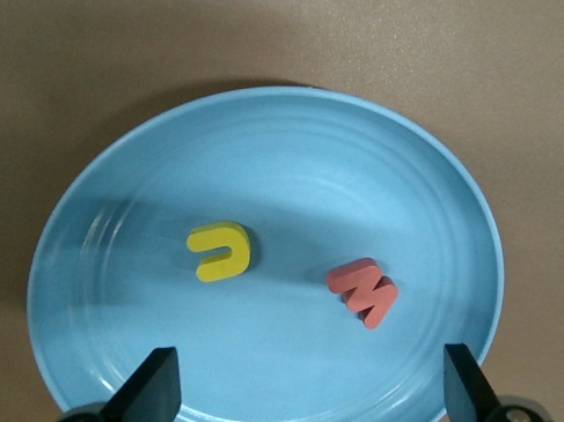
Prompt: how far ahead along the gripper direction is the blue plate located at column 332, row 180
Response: 3.8 cm in the pointing direction.

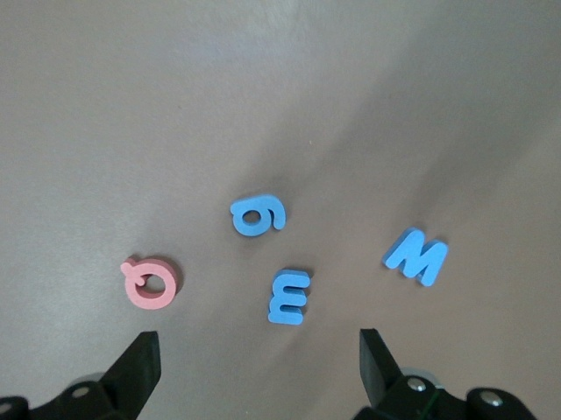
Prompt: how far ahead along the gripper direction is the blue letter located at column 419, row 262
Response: 6.5 cm in the pointing direction.

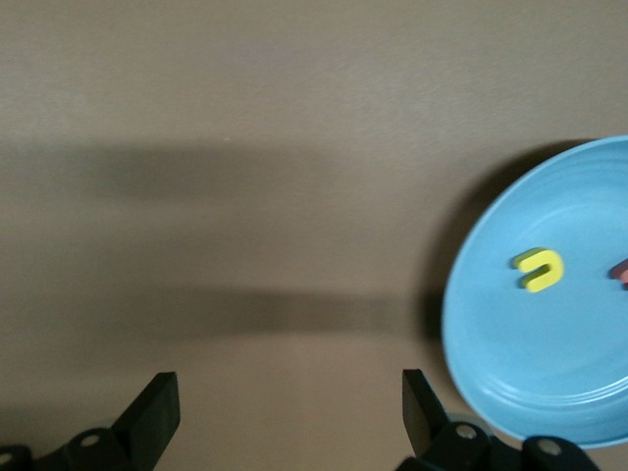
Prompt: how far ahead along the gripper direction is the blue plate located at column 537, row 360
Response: 8.1 cm in the pointing direction.

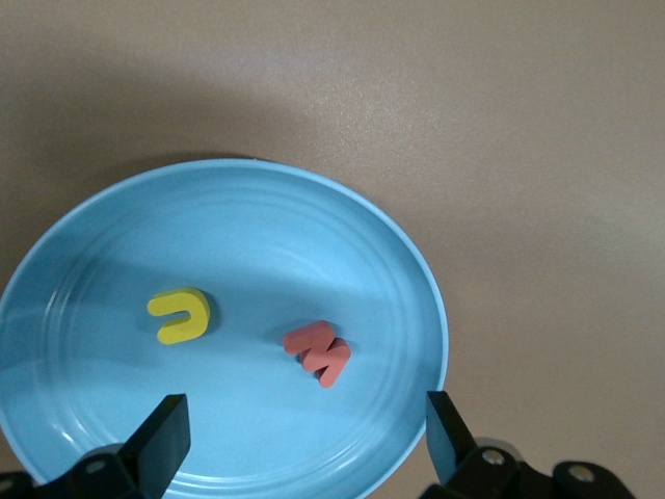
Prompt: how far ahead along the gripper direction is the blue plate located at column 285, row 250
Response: 3.0 cm in the pointing direction.

